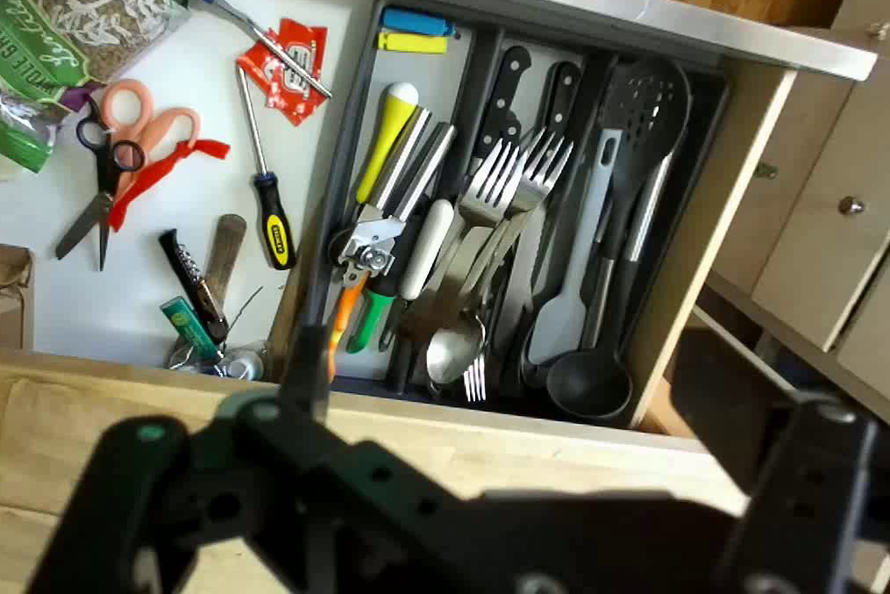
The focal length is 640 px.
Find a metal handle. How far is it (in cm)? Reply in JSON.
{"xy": [853, 206], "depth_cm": 116.8}
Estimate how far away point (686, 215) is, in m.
0.61
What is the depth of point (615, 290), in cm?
63.4
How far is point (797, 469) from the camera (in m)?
0.09
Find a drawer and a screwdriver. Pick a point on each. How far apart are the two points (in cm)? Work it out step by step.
Drawer: at (873, 165), depth ≈ 113.8 cm
Screwdriver: at (273, 218), depth ≈ 60.6 cm
Gap across the image ≈ 98.6 cm
Depth gap = 113.8 - 60.6 = 53.2 cm
Distance = √(gap across the image² + depth gap²) = √(98.6² + 53.2²) = 112.0 cm
